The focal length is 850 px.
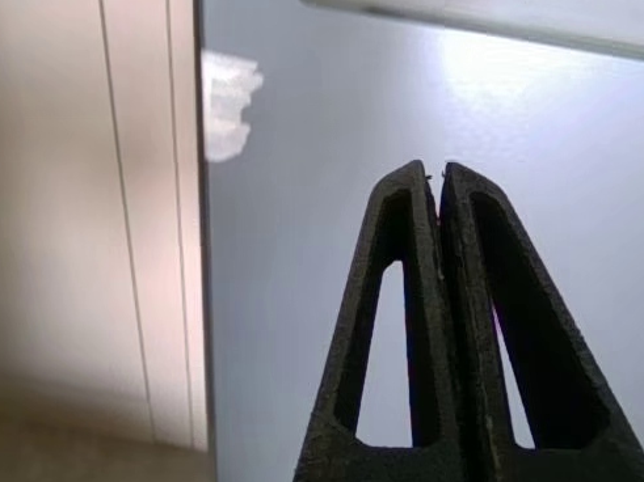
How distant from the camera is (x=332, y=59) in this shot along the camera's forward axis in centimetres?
54.5

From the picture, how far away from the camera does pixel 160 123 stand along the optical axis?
71.8 centimetres

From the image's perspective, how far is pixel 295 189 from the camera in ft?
2.072

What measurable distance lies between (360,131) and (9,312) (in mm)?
537

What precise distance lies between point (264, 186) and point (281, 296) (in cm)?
12.6

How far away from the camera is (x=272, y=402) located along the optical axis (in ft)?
2.784

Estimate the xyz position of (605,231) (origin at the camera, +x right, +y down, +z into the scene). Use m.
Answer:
(0.209, -0.007, 0.620)

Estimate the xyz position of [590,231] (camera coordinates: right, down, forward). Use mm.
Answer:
(199, -7, 622)

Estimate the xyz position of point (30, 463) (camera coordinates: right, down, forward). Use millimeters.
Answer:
(-362, 276, 1080)

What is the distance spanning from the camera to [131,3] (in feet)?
2.082

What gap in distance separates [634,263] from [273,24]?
32.9 centimetres

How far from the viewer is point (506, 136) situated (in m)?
0.570

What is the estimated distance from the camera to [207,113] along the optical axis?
59.1cm

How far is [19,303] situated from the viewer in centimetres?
93.2

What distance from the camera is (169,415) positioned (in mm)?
1058

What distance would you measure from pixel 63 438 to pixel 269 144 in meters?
0.661

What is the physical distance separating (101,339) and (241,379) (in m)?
0.219
